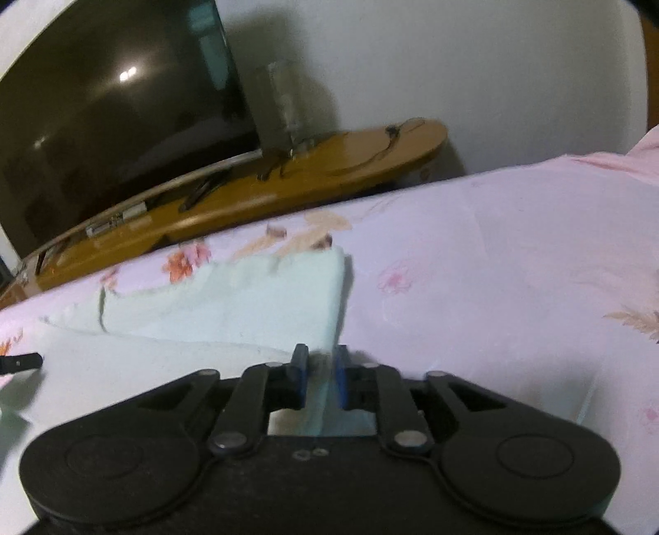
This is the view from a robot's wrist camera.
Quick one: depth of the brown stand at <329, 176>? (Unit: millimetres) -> 629 millimetres from the camera.
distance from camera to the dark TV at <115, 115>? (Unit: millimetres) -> I'd estimate 593 millimetres.
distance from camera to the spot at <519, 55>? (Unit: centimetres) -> It's about 67.6 centimetres away.
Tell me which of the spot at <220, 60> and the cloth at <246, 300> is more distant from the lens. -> That's the spot at <220, 60>.
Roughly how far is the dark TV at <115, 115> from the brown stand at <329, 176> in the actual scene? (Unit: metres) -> My estimate is 0.608 metres.
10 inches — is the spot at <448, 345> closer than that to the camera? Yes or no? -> Yes
